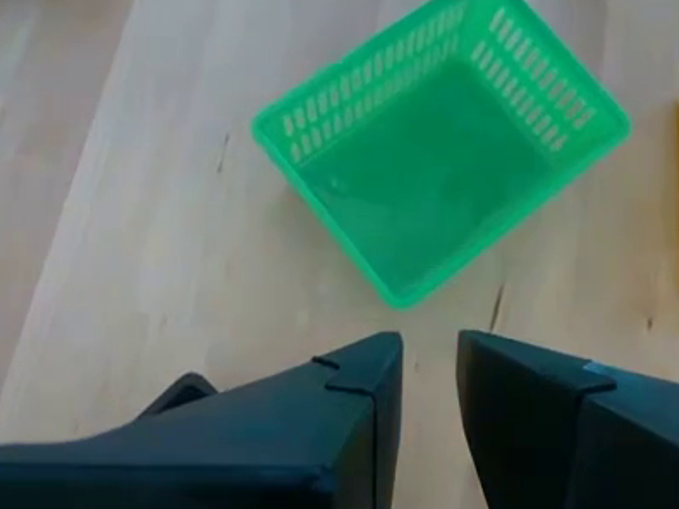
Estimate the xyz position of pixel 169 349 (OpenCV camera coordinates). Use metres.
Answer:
(-0.084, 0.048, 0.282)

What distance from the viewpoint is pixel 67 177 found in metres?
0.304

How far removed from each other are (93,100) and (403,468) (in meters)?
0.257

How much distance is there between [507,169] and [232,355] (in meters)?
0.185

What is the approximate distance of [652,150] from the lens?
33.0 cm

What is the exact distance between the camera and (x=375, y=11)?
34.3 centimetres

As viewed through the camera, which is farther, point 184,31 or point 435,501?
point 184,31

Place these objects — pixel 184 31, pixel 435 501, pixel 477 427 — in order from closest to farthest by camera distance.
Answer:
pixel 477 427 < pixel 435 501 < pixel 184 31

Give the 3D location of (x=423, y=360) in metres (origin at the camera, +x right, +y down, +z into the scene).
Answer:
(0.044, 0.055, 0.288)

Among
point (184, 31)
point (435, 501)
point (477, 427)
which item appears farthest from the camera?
point (184, 31)

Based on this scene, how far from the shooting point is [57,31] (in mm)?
326

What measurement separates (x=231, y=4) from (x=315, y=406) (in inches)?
13.02

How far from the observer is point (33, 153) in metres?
0.306

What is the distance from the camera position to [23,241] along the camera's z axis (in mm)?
293

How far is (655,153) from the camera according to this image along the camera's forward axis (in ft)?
1.081

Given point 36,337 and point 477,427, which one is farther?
point 36,337

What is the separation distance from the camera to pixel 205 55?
0.329m

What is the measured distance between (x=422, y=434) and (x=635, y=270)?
0.155 metres

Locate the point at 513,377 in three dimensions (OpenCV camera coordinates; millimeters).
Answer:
(24, 17, 74)

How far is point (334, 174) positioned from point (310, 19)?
10.1cm

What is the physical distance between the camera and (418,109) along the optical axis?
0.327 metres

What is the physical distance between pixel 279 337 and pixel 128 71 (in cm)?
17.4
